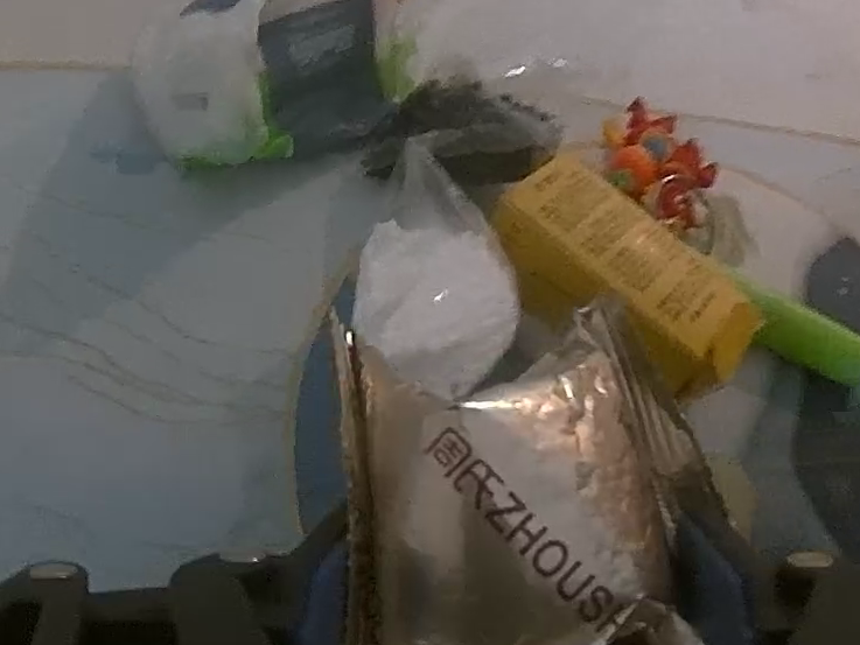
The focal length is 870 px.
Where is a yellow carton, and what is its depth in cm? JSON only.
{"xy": [575, 240], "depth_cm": 23.3}
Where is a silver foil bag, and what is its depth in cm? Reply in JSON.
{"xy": [510, 530], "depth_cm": 12.9}
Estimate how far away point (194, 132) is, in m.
0.23
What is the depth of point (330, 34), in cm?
24.9
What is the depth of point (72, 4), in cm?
27.1
